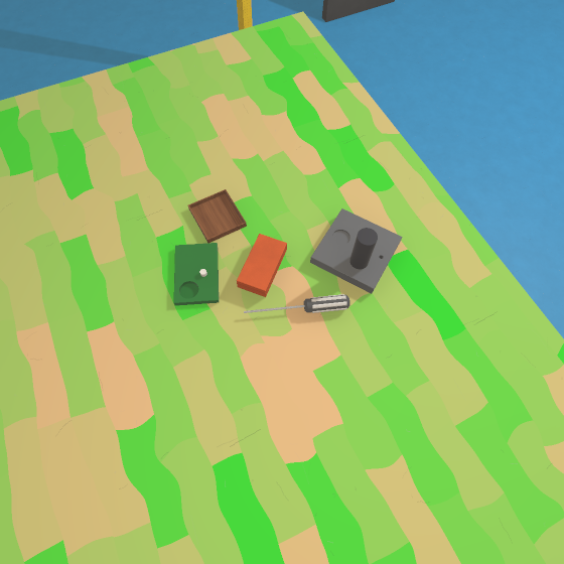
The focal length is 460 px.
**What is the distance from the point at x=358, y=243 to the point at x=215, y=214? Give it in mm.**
238

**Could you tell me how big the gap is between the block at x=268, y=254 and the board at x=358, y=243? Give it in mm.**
40

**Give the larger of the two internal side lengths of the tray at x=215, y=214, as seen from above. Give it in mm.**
68

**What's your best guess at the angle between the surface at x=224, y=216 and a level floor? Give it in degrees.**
0

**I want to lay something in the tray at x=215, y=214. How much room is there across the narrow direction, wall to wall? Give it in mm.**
61

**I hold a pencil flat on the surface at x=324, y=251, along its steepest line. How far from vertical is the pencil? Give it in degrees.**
90

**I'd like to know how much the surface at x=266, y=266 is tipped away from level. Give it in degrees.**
0

